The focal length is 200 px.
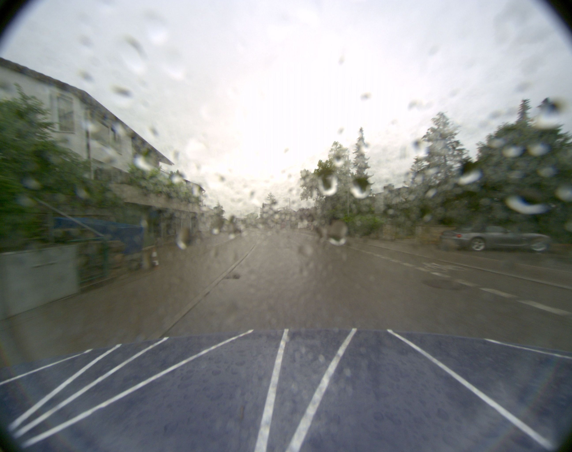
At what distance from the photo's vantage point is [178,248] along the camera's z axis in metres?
12.9

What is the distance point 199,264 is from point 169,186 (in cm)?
815

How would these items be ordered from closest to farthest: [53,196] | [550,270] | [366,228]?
[550,270] → [53,196] → [366,228]

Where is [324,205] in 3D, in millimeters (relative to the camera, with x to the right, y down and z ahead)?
(4894, -3002, 26218)

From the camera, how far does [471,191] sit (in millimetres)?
11268

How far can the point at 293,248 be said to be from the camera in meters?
13.7

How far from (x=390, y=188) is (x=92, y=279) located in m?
29.0

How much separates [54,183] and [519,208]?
21188mm

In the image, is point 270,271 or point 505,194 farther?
point 505,194

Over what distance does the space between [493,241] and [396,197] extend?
18.4m

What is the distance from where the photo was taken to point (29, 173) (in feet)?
22.2

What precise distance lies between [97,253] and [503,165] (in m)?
17.8

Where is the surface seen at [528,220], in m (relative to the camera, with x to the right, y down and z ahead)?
(12.76, -0.41, 10.61)

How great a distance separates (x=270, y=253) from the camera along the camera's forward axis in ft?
38.6

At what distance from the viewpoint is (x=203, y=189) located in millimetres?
42075

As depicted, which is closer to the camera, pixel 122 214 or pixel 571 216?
pixel 122 214

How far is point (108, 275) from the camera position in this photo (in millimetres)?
5383

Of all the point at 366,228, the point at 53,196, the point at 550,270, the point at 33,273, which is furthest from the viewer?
the point at 366,228

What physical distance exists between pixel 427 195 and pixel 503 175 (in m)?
3.33

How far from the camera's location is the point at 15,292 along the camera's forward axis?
3341mm

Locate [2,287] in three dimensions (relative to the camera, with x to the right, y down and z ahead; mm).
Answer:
(-4530, 936, 3195)

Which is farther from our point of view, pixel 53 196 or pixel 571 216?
pixel 571 216

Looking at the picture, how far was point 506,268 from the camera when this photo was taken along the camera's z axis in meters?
6.23
